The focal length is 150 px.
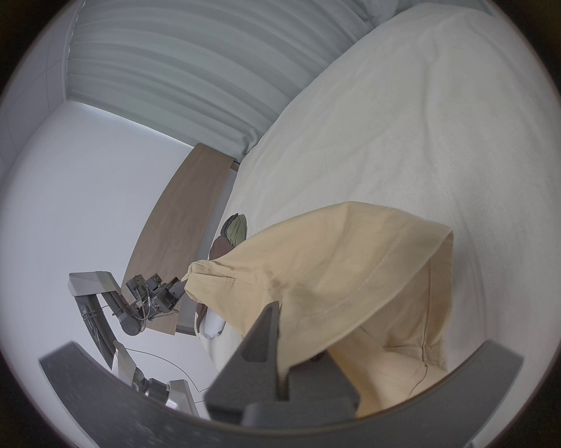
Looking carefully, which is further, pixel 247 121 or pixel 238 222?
pixel 247 121

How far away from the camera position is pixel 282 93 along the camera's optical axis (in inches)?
34.05

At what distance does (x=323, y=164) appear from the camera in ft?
0.978

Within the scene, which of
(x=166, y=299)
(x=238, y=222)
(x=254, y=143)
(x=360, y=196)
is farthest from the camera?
(x=254, y=143)

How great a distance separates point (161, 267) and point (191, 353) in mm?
566

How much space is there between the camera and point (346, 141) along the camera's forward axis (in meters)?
0.260

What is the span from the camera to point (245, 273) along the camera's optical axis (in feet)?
0.832

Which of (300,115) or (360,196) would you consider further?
(300,115)

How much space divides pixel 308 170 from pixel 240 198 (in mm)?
535

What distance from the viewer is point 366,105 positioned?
9.51 inches

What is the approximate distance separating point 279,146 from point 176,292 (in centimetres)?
64.4

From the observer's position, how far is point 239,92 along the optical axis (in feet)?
2.792

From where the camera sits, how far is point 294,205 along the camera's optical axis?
33.3 centimetres

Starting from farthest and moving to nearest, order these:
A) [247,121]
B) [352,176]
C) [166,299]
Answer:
[247,121], [166,299], [352,176]

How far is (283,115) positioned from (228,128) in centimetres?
51.7

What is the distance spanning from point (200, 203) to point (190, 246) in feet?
1.115

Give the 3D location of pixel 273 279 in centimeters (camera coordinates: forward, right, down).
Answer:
(21.5, -0.9, 8.1)

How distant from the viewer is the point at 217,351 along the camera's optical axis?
1.238 ft

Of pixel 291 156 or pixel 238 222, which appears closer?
pixel 291 156

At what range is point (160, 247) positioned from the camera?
80.7 centimetres

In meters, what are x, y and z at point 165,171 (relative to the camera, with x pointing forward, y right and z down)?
(1.036, -0.959, -0.440)

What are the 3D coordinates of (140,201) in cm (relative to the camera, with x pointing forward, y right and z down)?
(86.2, -102.4, -17.0)

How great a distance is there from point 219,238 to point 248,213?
172mm
